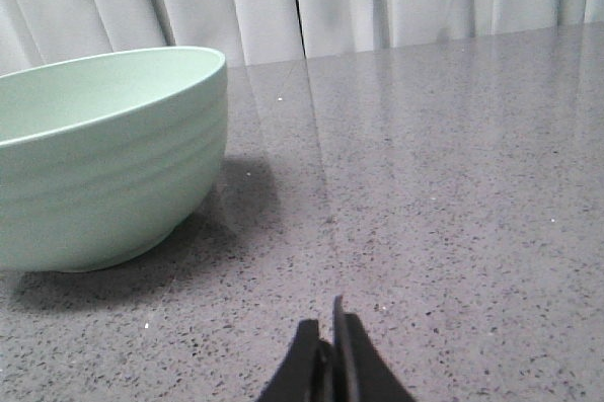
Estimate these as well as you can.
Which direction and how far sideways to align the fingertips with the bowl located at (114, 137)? 0.094m to the left.
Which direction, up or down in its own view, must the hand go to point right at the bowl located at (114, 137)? Up.
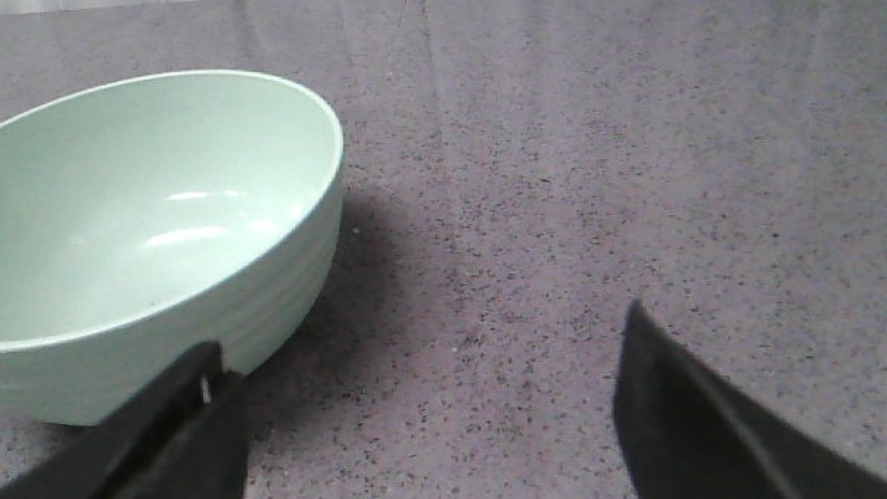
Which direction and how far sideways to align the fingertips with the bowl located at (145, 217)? 0.152m to the left.
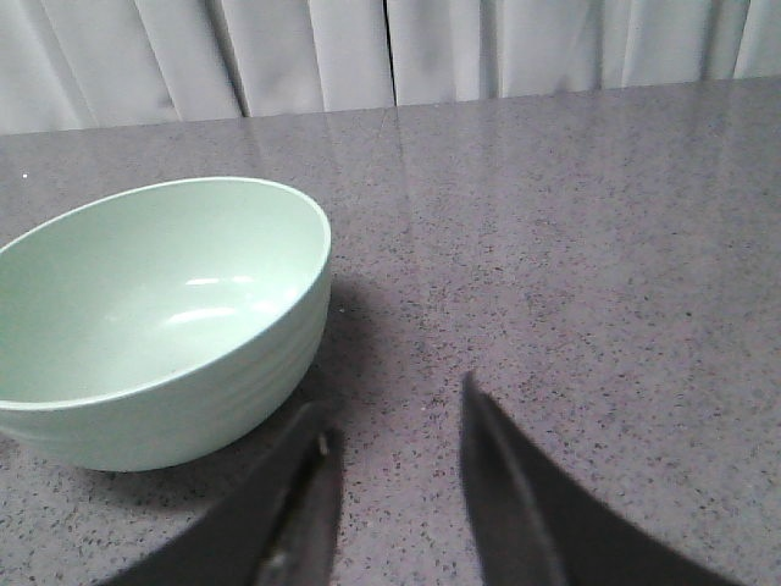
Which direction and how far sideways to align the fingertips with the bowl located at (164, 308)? 0.153m to the left.
